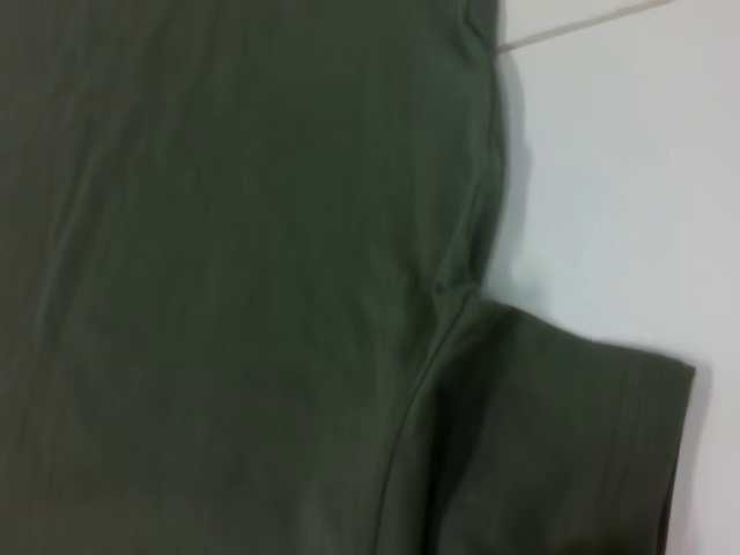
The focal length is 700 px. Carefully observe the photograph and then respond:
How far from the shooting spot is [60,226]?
400mm

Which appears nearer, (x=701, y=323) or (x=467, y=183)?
(x=701, y=323)

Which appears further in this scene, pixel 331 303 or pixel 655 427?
pixel 331 303

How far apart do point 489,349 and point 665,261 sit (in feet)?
0.226

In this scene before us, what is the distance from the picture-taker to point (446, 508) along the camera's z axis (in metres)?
0.242

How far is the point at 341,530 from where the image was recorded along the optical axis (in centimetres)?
25.7

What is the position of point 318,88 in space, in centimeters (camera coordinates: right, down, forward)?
(-2.9, -9.7, 35.6)

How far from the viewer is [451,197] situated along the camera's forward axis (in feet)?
0.969

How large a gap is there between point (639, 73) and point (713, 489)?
161mm

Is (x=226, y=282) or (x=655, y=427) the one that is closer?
(x=655, y=427)

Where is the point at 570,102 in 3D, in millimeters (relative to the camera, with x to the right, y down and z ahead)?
(80, -74, 291)

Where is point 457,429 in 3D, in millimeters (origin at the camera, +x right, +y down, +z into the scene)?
(29, 53, 251)

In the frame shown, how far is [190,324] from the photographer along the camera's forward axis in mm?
331

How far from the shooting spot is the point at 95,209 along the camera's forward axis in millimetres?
393

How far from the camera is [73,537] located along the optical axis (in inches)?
12.23

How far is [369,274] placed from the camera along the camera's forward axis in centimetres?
29.9

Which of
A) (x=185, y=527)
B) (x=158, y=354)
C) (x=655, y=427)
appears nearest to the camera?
(x=655, y=427)

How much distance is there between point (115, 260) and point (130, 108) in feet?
0.336

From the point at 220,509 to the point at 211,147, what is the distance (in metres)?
0.187

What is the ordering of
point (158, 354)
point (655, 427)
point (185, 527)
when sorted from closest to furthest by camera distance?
point (655, 427)
point (185, 527)
point (158, 354)

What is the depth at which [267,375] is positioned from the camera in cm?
30.0

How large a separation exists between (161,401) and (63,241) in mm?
132

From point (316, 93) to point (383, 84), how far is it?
0.124ft
